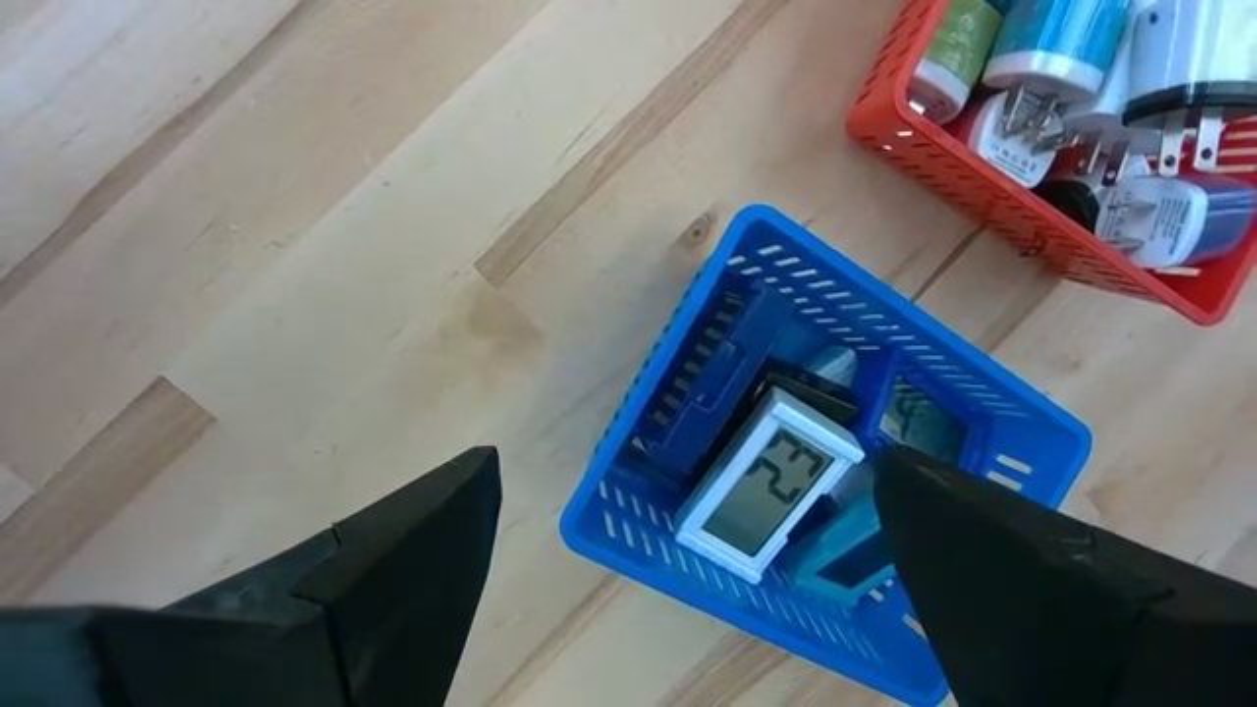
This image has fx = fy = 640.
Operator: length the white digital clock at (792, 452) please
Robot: 2.5 inches, roughly.
